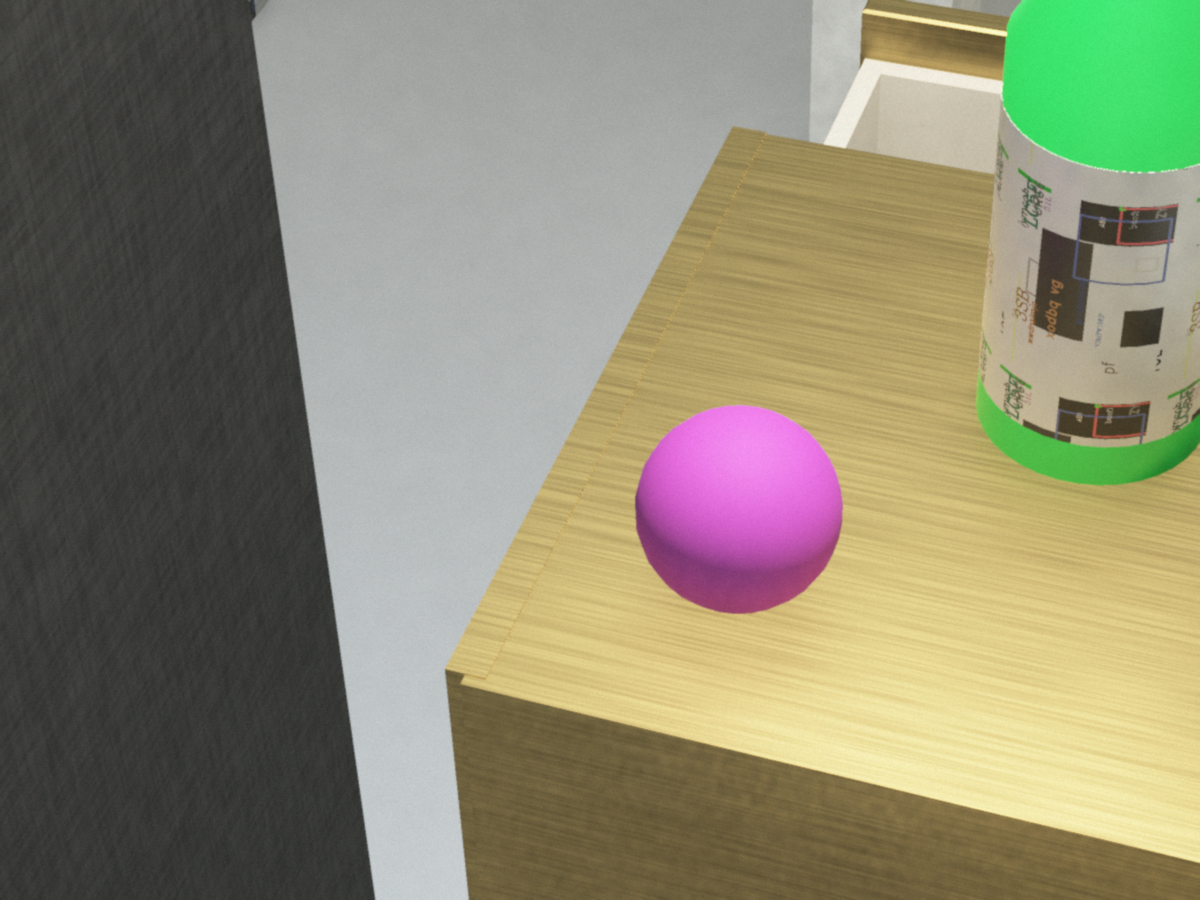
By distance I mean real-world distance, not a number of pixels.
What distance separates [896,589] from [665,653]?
6.9cm

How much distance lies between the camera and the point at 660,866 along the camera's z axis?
2.452 ft

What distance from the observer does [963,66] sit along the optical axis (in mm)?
987

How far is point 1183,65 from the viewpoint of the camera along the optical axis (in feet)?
2.24

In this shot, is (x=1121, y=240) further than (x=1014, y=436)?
No

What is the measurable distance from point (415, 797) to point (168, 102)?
3.443 feet

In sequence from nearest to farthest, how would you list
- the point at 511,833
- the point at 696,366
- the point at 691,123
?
the point at 511,833 → the point at 696,366 → the point at 691,123

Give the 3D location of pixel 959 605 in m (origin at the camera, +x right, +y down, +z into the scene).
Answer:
(0.099, 0.043, 0.740)

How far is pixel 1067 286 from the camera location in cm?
73.0

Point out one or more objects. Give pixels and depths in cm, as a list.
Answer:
- ball [738, 509]: 70.2 cm

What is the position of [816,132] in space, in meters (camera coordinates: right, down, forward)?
(0.242, -0.354, 2.985)

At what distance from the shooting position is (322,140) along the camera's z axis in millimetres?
3051

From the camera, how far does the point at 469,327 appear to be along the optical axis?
9.170 feet

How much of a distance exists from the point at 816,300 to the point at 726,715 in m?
0.18

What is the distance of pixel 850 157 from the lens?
0.90 m

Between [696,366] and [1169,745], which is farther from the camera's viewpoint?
[696,366]

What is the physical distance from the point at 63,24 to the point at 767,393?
58.5cm

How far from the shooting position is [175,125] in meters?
1.41
